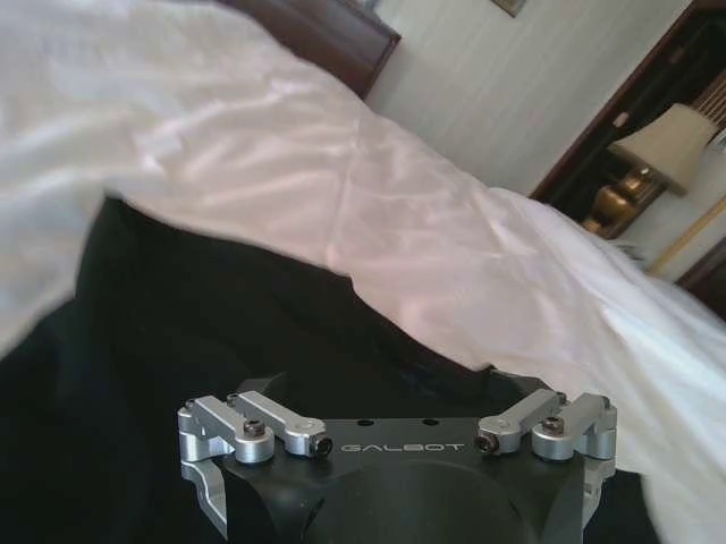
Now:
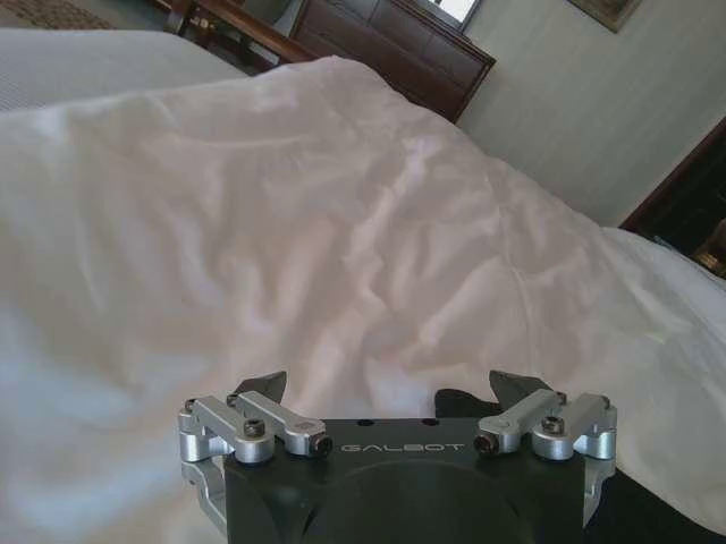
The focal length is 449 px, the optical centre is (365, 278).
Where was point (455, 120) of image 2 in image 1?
[365, 94]
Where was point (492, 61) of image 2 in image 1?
[398, 37]
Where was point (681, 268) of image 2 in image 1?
[550, 217]
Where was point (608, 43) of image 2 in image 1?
[508, 26]
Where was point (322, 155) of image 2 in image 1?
[146, 63]
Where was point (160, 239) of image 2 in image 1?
out of view
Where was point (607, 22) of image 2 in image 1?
[505, 6]
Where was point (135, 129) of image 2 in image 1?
out of view
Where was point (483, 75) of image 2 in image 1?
[391, 50]
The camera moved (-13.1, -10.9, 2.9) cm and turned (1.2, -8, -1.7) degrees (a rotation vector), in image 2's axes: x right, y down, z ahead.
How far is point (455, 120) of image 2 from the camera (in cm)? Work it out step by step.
In image 1: (365, 94)
Lens distortion: small
With the camera's turn undone = (365, 94) rotated by (-1.2, 8, 1.7) degrees = (433, 104)
Disparity in x = 433 - 455 = -22 px
Pixels from centre = 433 - 365 = 68 px
Depth = (focal length * move right - pixels from centre * move ahead) / disparity = (449 * (-13.1) - 68 * 2.9) / (-22) = (-5881.9 - 197.2) / (-22) = -6079.1 / (-22) = 276.3 cm
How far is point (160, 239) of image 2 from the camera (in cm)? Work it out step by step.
In image 1: out of view, so can't triangulate
Depth by eye ~ 27.9 cm
